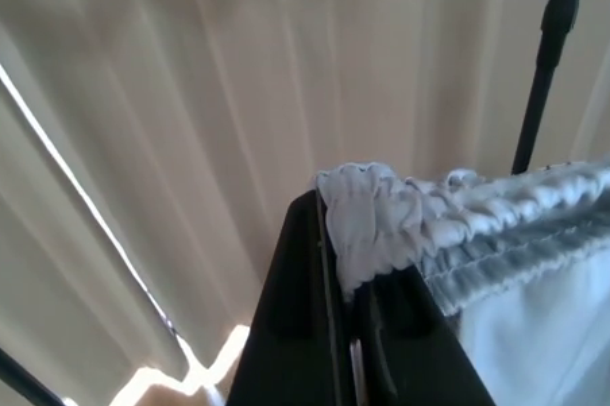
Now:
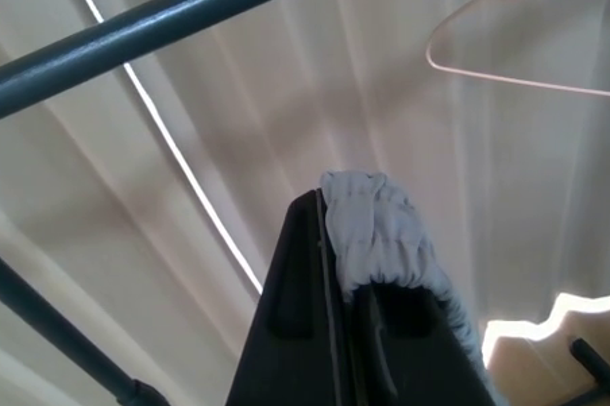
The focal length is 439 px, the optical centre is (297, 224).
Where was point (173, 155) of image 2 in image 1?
out of view
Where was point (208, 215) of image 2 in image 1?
[2, 89]
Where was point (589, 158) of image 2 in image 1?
[422, 90]
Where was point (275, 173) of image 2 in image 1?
[84, 51]
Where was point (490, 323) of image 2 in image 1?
hidden
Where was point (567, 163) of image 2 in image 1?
[402, 92]
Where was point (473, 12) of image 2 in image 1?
out of view
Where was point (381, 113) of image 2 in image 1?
out of view
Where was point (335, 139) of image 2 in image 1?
[149, 20]
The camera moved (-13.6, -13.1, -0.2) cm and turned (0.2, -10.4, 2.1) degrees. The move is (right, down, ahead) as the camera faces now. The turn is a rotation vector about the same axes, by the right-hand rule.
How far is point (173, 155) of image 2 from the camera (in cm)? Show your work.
Same point in image 1: out of view, so can't triangulate
Depth by eye ~ 49.4 cm
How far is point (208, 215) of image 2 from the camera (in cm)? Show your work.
Same point in image 1: (2, 89)
Lens distortion: small
Without the rotation = (2, 89) rotated by (-0.2, 10.4, -2.1) degrees = (102, 112)
Parallax in x = 102 - 208 = -106 px
Pixels from centre = 102 - 297 = -195 px
Depth = (focal length * move right - pixels from centre * move ahead) / parallax = (439 * (-13.6) - (-195) * (-0.2)) / (-106) = (-5970.4 - 39) / (-106) = -6009.4 / (-106) = 56.7 cm
